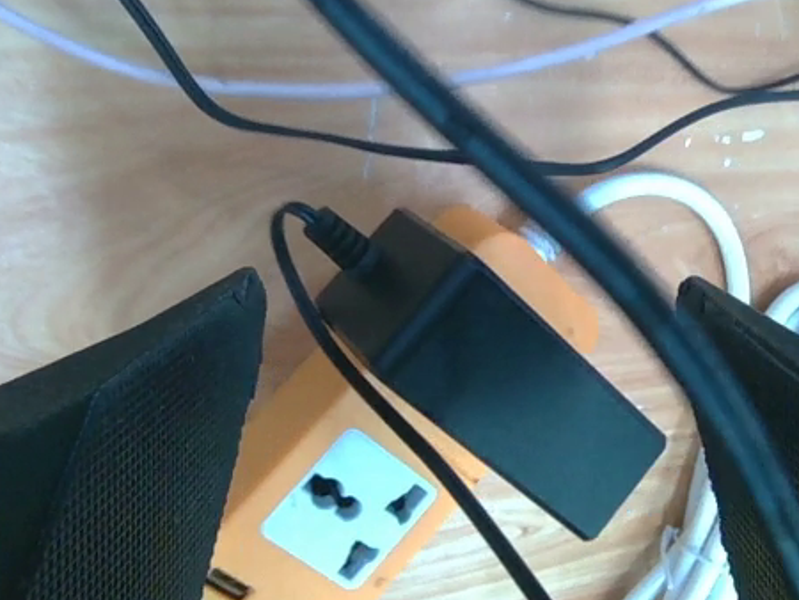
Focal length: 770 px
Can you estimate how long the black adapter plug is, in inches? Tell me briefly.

Around 3.1 inches long.

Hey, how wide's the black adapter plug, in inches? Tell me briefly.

1.1 inches wide.

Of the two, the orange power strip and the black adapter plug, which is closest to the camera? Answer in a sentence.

That's the black adapter plug.

